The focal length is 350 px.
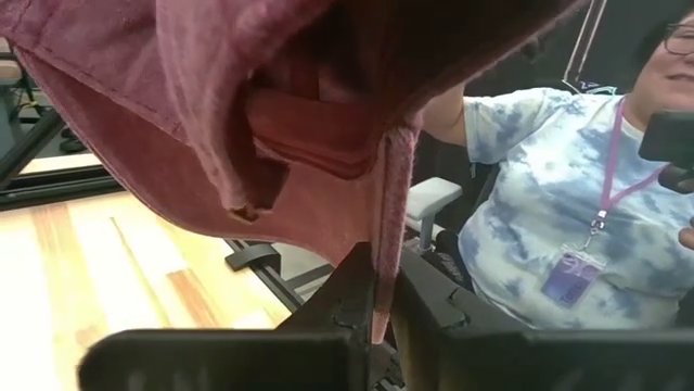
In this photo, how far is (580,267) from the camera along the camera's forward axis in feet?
1.794

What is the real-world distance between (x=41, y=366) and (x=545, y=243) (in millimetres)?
641

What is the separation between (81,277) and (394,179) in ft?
1.375

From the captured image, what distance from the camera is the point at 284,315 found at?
35.1 cm

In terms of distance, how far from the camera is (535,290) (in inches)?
22.93

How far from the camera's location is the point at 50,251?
393 mm

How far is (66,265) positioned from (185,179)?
33.6 cm

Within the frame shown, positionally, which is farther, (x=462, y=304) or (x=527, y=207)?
(x=527, y=207)

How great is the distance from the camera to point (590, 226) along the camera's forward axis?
0.533m

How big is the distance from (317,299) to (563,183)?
59.0 centimetres

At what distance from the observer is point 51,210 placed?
1.538 feet

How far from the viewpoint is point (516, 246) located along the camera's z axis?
0.603 meters

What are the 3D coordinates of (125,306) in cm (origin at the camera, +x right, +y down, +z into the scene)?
(-21.6, 10.4, 33.6)

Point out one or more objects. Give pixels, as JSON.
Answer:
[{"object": "tie-dye shirt", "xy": [564, 217]}]

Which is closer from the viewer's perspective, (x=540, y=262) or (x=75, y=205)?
(x=75, y=205)

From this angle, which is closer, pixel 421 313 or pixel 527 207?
pixel 421 313

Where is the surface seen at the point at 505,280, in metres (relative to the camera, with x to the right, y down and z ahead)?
(0.275, 0.143, 0.614)

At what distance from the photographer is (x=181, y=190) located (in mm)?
152
